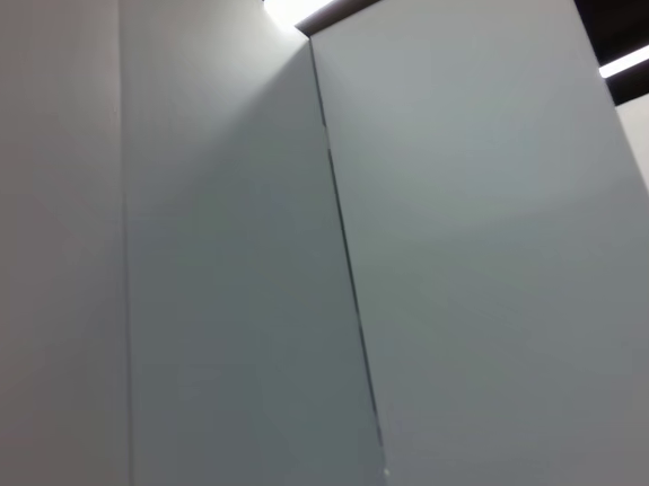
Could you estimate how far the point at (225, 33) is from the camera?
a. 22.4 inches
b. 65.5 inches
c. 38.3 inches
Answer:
c. 38.3 inches
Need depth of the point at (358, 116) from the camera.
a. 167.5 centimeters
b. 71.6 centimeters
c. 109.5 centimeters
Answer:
c. 109.5 centimeters
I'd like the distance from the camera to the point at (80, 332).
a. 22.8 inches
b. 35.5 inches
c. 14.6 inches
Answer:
a. 22.8 inches
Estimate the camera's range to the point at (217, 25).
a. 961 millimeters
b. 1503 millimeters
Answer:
a. 961 millimeters
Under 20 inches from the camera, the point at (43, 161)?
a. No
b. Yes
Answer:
a. No
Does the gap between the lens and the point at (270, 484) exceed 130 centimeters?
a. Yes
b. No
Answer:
b. No
